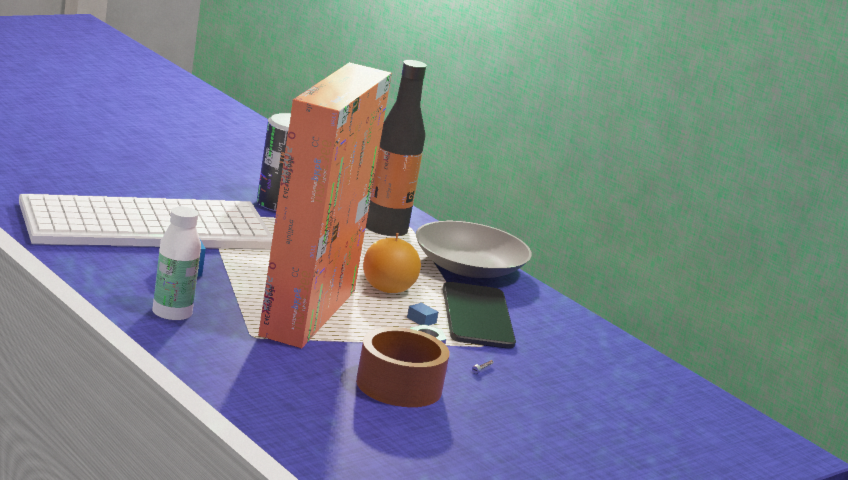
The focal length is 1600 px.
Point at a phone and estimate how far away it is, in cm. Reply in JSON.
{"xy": [478, 315], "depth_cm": 191.7}
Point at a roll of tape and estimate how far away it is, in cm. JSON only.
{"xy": [401, 376], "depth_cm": 167.2}
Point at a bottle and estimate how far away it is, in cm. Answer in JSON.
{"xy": [399, 157], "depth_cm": 208.9}
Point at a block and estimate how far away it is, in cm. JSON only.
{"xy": [422, 314], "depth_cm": 187.7}
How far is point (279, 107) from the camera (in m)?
2.89
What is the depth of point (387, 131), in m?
2.09
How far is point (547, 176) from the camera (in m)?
2.39
